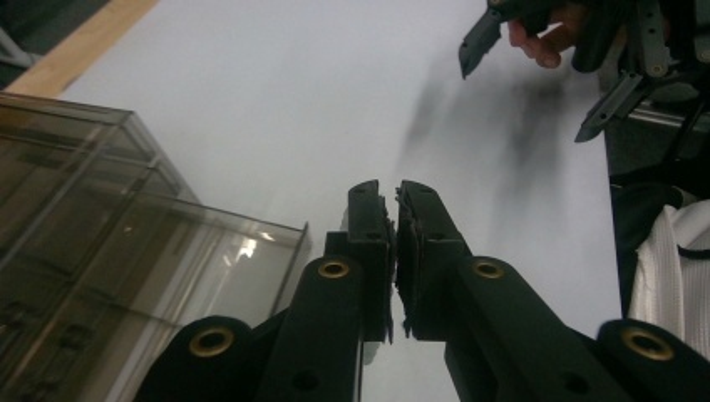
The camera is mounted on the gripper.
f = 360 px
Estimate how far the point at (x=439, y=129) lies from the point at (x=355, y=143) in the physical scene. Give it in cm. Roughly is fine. about 7cm
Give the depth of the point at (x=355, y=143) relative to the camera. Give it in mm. about 305mm
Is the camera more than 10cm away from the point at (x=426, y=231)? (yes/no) no
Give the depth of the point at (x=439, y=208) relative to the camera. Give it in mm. about 88mm
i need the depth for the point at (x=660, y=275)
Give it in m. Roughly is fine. about 0.25m
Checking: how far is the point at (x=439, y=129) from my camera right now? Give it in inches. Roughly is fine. about 12in
